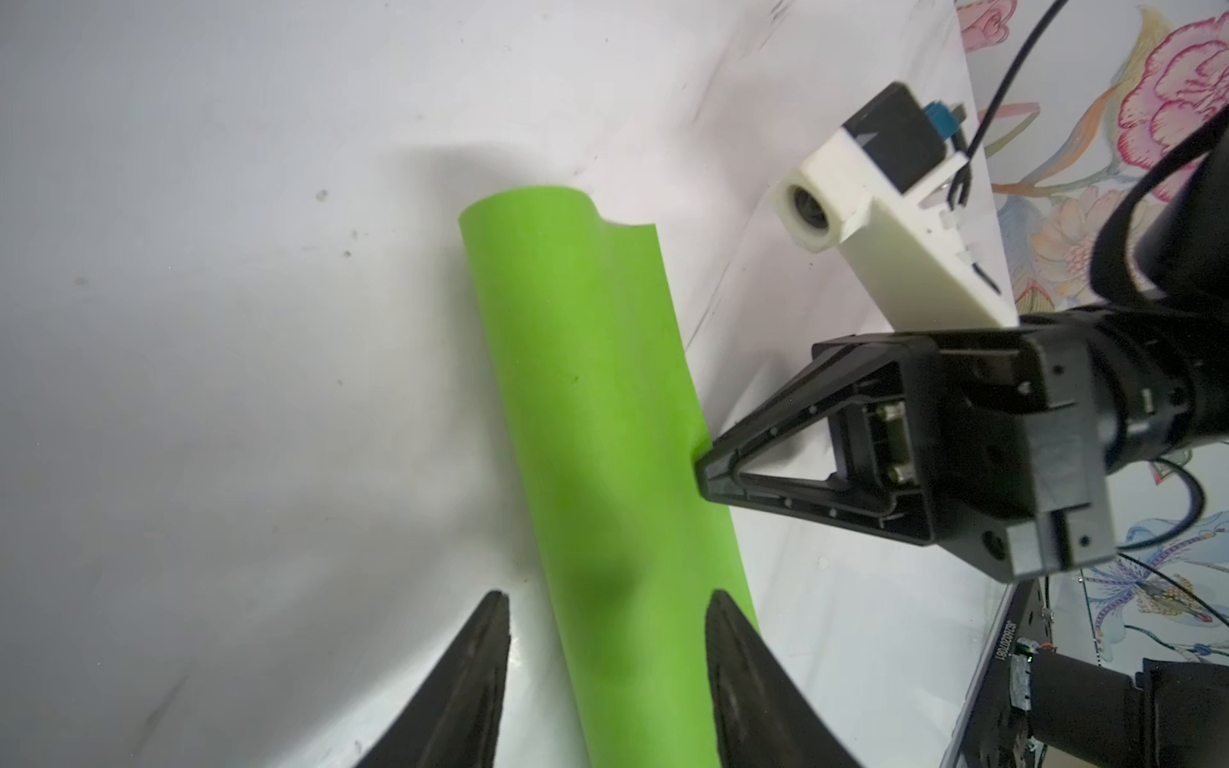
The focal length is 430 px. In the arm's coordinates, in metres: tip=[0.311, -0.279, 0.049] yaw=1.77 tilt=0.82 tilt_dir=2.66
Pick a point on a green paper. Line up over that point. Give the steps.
Green paper: pixel (637, 545)
Where the gripper would land: (558, 594)
Offset right in the picture: about 0.016 m
Offset up in the picture: about 0.011 m
Picture right, in the arm's axes = (cos(yaw), sin(yaw)) = (cos(1.77), sin(1.77)) = (-0.198, 0.980)
Picture up, in the arm's axes = (-sin(yaw), cos(yaw)) = (-0.980, -0.198)
Move = offset right * picture right + offset up * picture up = 0.016 * (-0.198, 0.980) + 0.011 * (-0.980, -0.198) = (-0.014, 0.014) m
New position = tip + move = (0.311, -0.279) + (-0.014, 0.014) = (0.297, -0.265) m
Length of the move = sqrt((-0.014)^2 + 0.014^2) = 0.01980 m
Lined up already (within 0.02 m)? 0.01980 < 0.02, so yes
